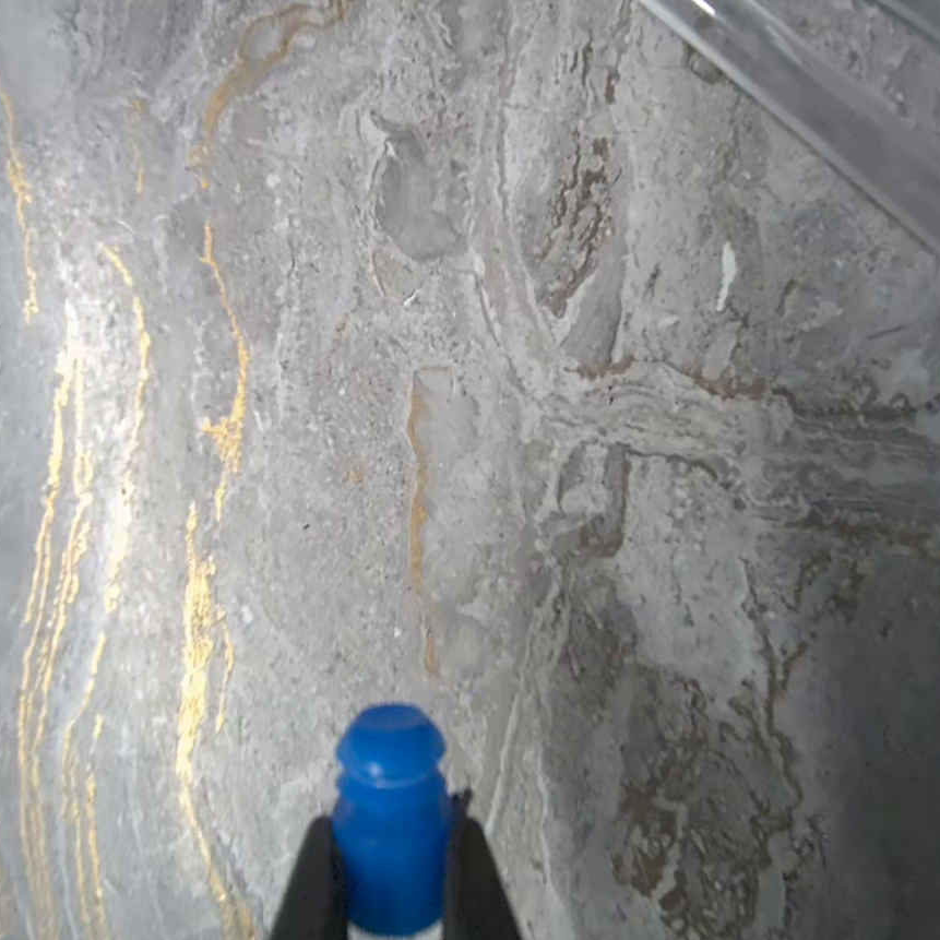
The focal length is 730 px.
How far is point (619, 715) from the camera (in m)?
0.17
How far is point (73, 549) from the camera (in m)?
0.17
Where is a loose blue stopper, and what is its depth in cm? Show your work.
Position in the image: (384, 772)
Endpoints: (332, 820), (452, 820)
Apparent size = 452 − 332 = 120 px
Physical size ≈ 1.4 cm
Distance from the camera = focal length × physical size / apparent size = 730 × 1.4 / 120 = 8.5 cm
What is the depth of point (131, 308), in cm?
17.4
